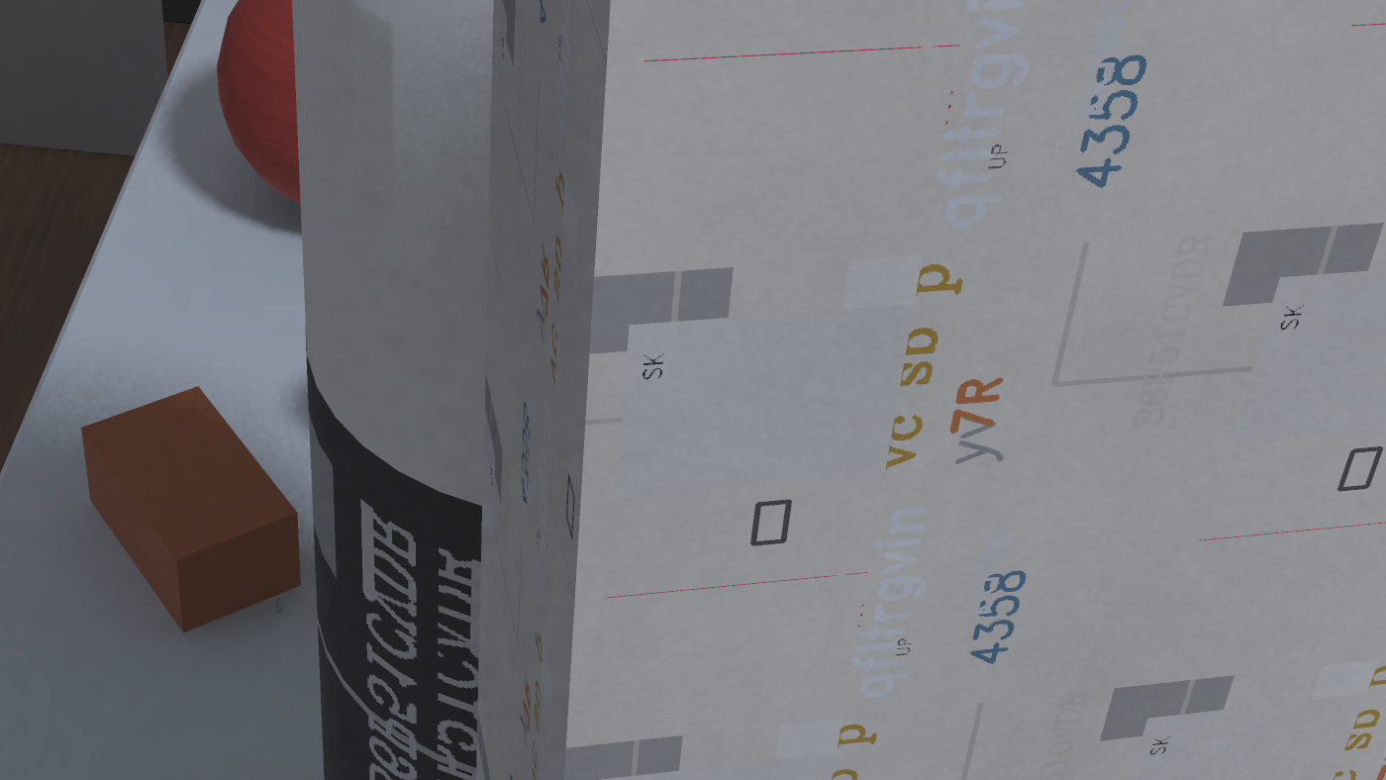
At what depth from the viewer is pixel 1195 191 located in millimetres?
195

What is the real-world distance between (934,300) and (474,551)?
16.8cm

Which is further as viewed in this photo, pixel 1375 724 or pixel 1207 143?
pixel 1375 724

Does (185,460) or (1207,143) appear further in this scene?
(185,460)

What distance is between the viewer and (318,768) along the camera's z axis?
505 millimetres

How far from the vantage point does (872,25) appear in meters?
0.177

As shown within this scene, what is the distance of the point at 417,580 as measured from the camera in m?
0.363

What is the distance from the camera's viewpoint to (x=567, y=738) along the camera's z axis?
0.224m

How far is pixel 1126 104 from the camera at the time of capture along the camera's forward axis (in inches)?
7.37

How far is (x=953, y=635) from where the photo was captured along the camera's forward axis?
8.88 inches

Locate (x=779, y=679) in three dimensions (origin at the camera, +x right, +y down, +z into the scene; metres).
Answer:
(0.008, 0.027, 0.224)

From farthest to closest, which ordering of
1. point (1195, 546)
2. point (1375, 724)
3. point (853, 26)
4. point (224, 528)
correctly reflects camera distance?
point (224, 528) → point (1375, 724) → point (1195, 546) → point (853, 26)

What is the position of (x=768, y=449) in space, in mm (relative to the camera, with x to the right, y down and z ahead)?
(7, 5, 204)

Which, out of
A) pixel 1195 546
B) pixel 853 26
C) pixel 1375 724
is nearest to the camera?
pixel 853 26

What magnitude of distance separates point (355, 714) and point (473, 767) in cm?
2.6

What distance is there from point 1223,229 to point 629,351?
51mm

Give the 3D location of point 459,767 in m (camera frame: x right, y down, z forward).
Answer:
(-0.038, 0.062, 0.387)

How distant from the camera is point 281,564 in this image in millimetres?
538

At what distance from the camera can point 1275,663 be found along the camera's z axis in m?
0.238

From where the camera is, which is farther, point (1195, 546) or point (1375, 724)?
point (1375, 724)

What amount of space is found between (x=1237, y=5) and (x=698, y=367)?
5.2cm

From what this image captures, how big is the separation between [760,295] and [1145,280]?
3.4cm

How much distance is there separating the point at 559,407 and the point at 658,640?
24mm
